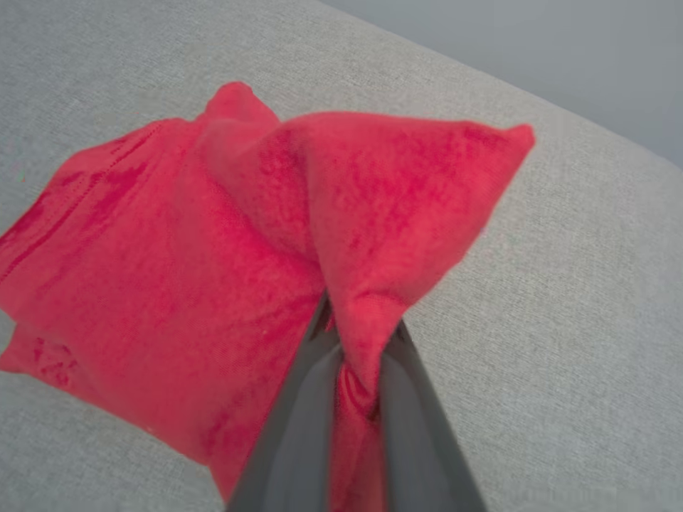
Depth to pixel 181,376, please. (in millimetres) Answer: 129
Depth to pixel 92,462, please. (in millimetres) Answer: 174
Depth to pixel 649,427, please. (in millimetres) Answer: 213
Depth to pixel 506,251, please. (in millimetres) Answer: 238
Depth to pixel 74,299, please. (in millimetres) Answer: 154
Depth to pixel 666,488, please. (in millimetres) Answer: 202
